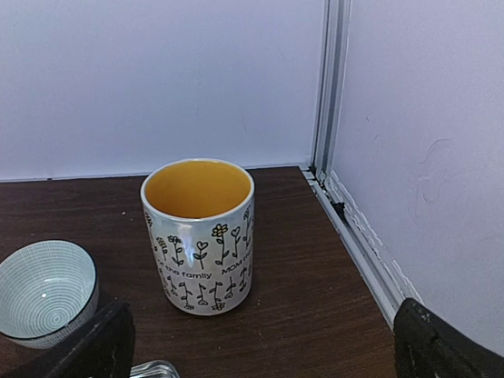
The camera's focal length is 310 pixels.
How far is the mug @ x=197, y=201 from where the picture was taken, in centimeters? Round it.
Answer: 27
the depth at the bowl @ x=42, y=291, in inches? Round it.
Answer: 9
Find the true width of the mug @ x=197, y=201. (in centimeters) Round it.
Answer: 8
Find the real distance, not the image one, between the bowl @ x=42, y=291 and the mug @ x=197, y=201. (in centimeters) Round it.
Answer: 18
